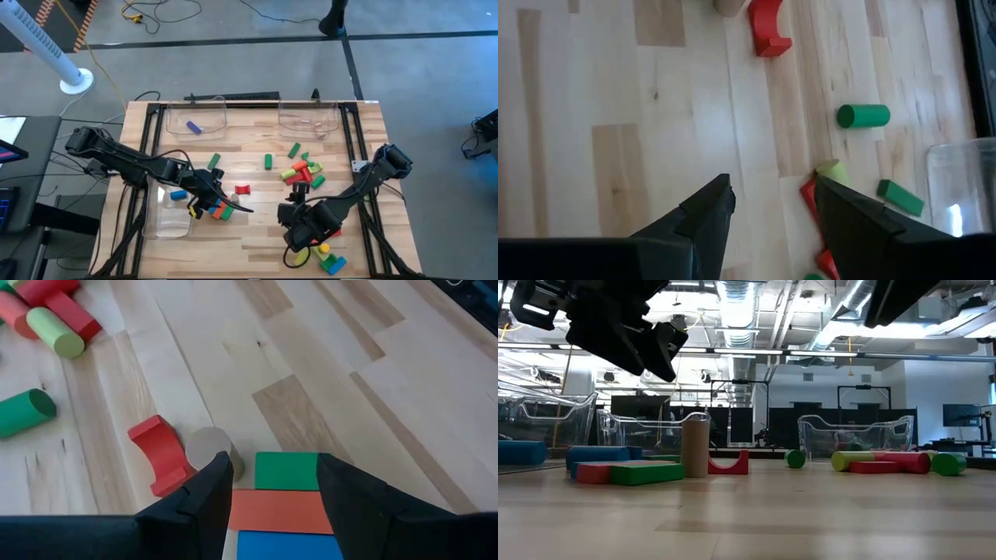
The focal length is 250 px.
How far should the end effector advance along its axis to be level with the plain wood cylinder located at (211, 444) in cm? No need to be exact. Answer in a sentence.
The approach depth from the fingertips to the plain wood cylinder located at (211, 444) is about 5 cm.

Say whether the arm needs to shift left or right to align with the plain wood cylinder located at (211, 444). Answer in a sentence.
The plain wood cylinder located at (211, 444) lies to the gripper's left.

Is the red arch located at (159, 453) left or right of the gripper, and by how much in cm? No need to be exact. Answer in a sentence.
Taken left-right from the claw, the red arch located at (159, 453) is located 9 cm left.

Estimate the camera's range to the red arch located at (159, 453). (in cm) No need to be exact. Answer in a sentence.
The red arch located at (159, 453) has a depth from the camera of 21 cm.

